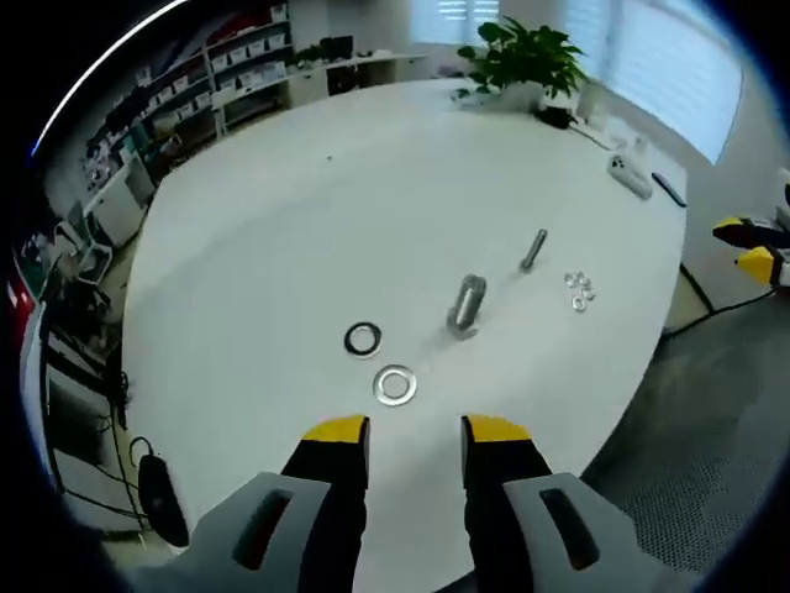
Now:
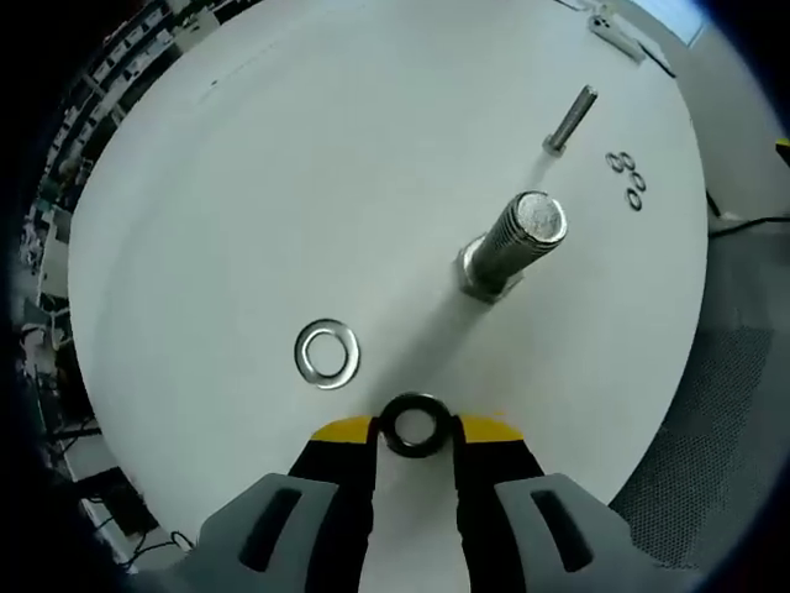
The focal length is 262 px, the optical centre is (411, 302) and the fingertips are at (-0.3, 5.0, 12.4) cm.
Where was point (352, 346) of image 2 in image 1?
[379, 340]
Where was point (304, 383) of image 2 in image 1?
[347, 355]
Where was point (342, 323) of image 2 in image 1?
[376, 327]
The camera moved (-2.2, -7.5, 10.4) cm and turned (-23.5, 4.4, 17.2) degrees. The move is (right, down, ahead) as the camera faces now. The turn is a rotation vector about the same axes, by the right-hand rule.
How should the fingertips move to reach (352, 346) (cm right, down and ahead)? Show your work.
Same point in image 1: (379, 340)
Lens distortion: small
Without the rotation = (379, 340) rotated by (23.5, -4.4, -17.2) degrees = (354, 243)
Shift in y = 243 - 346 = -103 px
Pixels from centre = 243 - 302 = -59 px
Depth = (focal length * move down - pixels from centre * move ahead) / shift = (262 * (-7.5) - (-59) * 10.4) / (-103) = (-1965 - (-613.6)) / (-103) = -1351.4 / (-103) = 13.1 cm
Right of the camera ~ -3.1 cm
Down from the camera ~ 2.3 cm
From the fingertips = (right, down, depth) - fingertips = (-3.1, 2.3, 13.1) - (-0.3, 5.0, 12.4) = (-2.8, -2.7, 0.7) cm
Between the fingers? no
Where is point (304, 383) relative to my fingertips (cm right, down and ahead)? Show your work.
Same point in image 1: (347, 355)
Lens distortion: small
Without the rotation = (347, 355) rotated by (23.5, -4.4, -17.2) degrees = (329, 268)
Shift in y = 268 - 383 = -115 px
Pixels from centre = 268 - 302 = -34 px
Depth = (focal length * move down - pixels from centre * move ahead) / shift = (262 * (-7.5) - (-34) * 10.4) / (-115) = (-1965 - (-353.6)) / (-115) = -1611.4 / (-115) = 14.0 cm
Right of the camera ~ -6.4 cm
Down from the camera ~ 4.8 cm
From the fingertips = (right, down, depth) - fingertips = (-6.4, 4.8, 14.0) - (-0.3, 5.0, 12.4) = (-6.1, -0.2, 1.6) cm
Between the fingers? no
